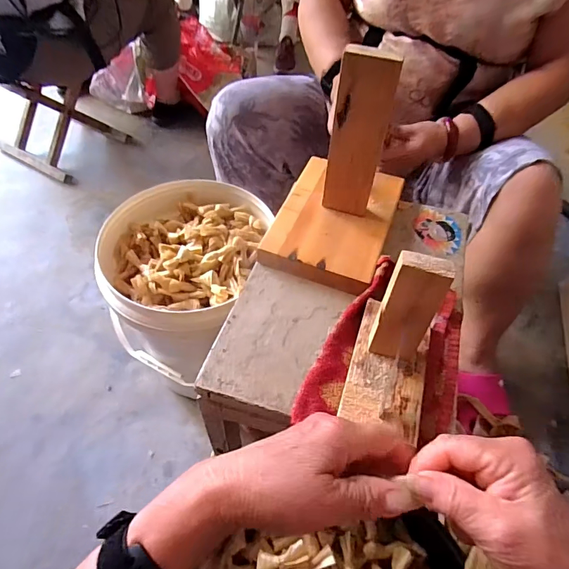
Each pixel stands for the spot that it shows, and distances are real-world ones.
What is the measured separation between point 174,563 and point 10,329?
3.150ft

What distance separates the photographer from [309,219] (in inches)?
20.81

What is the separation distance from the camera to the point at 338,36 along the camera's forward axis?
30.61 inches

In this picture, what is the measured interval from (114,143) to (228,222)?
92.8cm

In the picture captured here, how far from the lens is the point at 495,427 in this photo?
76.2 centimetres

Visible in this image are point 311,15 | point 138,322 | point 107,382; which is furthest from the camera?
point 107,382

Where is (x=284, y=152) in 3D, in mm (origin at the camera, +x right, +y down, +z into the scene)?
(0, -265, 830)

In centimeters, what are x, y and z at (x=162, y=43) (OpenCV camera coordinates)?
(-40.9, -80.5, 137.1)

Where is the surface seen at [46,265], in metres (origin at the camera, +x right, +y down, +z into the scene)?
(-0.636, -0.051, 1.089)

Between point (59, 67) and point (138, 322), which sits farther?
point (59, 67)

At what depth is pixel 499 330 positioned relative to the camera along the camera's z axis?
2.553 ft

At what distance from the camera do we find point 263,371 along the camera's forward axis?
1.368 ft

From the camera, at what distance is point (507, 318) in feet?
2.49

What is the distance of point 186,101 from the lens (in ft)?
4.98

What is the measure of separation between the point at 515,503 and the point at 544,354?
865mm

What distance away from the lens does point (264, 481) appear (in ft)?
0.77

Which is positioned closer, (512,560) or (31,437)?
(512,560)

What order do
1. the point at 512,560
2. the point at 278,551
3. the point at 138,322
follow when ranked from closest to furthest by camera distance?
the point at 512,560 → the point at 278,551 → the point at 138,322

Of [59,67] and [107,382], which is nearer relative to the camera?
[107,382]

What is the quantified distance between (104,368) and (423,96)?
847 millimetres

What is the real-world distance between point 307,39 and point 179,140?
811mm

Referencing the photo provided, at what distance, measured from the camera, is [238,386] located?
0.41m

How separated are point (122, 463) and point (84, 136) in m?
1.14
